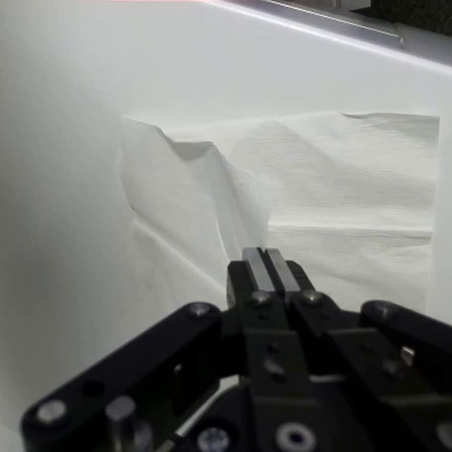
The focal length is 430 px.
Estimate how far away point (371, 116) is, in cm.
25.0
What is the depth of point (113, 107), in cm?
31.6
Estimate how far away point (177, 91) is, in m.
0.290
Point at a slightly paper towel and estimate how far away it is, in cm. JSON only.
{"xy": [306, 184], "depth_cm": 27.6}
